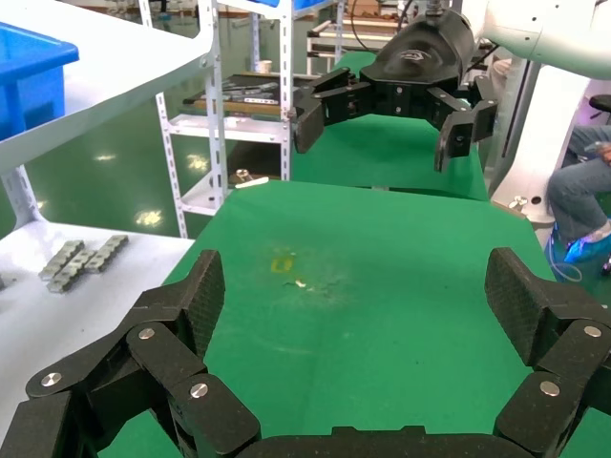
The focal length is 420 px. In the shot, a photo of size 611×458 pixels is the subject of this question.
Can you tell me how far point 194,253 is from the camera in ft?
2.190

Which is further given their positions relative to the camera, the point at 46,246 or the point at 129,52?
the point at 46,246

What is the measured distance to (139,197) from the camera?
7.963 feet

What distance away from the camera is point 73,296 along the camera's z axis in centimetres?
70.4

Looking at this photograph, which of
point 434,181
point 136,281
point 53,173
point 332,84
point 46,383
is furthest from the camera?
point 53,173

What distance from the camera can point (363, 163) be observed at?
1.528 metres

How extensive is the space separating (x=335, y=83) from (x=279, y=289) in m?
0.337

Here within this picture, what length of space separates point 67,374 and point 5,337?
669 mm

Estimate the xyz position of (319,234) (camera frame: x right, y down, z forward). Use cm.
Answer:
(2.5, 0.9, 72.7)

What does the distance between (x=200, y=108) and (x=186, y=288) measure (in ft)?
4.988

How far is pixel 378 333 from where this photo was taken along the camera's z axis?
1.751ft

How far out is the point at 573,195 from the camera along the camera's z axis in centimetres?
169.6

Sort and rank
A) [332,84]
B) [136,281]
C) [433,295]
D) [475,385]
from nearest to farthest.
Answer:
[332,84] < [475,385] < [433,295] < [136,281]

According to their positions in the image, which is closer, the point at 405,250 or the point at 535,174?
the point at 405,250

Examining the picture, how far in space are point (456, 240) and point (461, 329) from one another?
222 millimetres

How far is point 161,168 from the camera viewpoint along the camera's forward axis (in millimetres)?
2749

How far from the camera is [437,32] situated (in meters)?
0.341

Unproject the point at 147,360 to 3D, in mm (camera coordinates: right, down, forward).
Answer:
(-37, 31, 99)

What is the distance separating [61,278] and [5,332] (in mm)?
113

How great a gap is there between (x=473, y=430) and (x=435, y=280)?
24.8 centimetres

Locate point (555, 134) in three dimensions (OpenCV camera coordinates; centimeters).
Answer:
(100.7, -38.3, 162.0)

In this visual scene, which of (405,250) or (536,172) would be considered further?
(536,172)

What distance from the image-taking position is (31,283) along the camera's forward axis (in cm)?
72.6
